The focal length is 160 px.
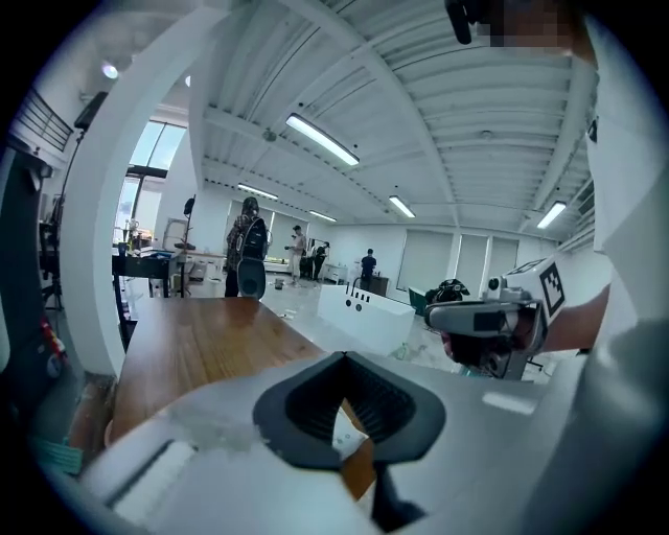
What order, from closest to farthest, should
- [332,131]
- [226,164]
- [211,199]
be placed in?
[332,131] < [226,164] < [211,199]

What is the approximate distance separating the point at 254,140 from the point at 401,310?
3.784 meters

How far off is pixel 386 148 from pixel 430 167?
853 millimetres

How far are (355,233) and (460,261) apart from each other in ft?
11.199

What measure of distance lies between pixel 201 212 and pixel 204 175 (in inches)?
46.98

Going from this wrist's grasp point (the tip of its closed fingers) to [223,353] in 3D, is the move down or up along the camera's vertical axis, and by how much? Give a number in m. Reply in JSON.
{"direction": "down", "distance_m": 0.195}

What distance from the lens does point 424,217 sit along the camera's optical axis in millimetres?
4309

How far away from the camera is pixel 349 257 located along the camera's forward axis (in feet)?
17.630

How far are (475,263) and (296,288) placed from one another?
499.8 cm

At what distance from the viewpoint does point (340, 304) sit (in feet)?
8.176

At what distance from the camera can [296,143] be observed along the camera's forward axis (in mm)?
2222

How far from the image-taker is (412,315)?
2.184m

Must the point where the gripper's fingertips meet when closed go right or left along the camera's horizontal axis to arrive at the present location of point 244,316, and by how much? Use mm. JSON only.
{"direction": "left", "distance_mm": 451}

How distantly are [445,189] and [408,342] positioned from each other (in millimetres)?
2741

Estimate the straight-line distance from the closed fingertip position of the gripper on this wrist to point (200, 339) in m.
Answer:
0.581

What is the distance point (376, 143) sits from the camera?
6.487 feet

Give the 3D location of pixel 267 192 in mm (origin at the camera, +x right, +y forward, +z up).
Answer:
(-2078, 4006, 2262)

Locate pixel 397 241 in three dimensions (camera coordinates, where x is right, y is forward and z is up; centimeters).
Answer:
(187.2, 490.6, 97.2)

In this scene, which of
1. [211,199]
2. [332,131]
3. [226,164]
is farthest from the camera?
[211,199]

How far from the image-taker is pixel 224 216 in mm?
4414

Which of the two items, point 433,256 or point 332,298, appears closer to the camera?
point 332,298

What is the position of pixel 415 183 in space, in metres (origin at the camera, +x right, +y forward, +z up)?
(1.552, 2.824, 1.824)

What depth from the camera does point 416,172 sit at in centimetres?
247.8

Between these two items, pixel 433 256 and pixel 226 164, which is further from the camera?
pixel 433 256

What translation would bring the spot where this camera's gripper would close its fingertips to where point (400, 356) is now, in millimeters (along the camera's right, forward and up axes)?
(793, 1752, -1068)

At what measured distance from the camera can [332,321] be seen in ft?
8.508
